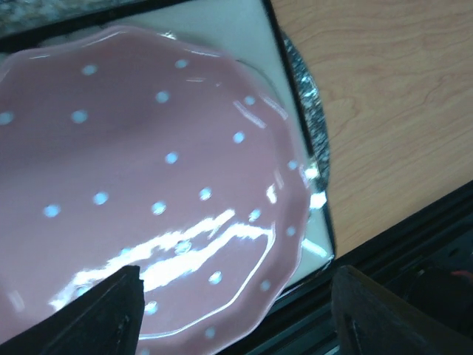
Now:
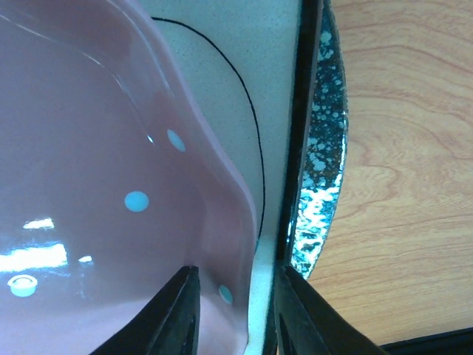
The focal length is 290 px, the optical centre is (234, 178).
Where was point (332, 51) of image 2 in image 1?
[290, 47]
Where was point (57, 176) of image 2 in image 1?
[198, 144]
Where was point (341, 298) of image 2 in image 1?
[360, 190]
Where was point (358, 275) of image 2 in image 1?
[363, 171]
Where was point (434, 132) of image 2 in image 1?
[363, 67]
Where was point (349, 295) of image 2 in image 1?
[364, 187]
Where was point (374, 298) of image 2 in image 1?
[381, 184]
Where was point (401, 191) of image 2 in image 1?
[362, 107]
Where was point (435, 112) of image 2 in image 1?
[358, 57]
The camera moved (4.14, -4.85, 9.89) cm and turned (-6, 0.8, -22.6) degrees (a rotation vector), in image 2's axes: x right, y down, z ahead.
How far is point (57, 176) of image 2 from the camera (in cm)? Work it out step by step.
Same point in image 1: (198, 144)
Lens distortion: small
Corrected for the turn = (198, 144) rotated by (6, -0.8, 22.6) degrees = (215, 101)
Shift in x = 215 - 57 = 158 px
Pixels from centre = 215 - 234 = -19 px
Depth = (focal length * move right - pixels from centre * move ahead) / shift = (290 * 4.14 - (-19) * 9.89) / 158 = (1200.6 - (-187.91)) / 158 = 1388.51 / 158 = 8.8 cm
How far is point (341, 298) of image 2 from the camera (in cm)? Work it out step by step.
Same point in image 1: (360, 190)
Lens distortion: small
Corrected for the turn = (360, 190) rotated by (6, -0.8, 22.6) degrees = (346, 207)
Shift in y = 207 - 298 = -91 px
Pixels from centre = 207 - 178 = 29 px
Depth = (focal length * move down - pixels from centre * move ahead) / shift = (290 * (-4.85) - 29 * 9.89) / (-91) = (-1406.5 - 286.81) / (-91) = -1693.31 / (-91) = 18.6 cm
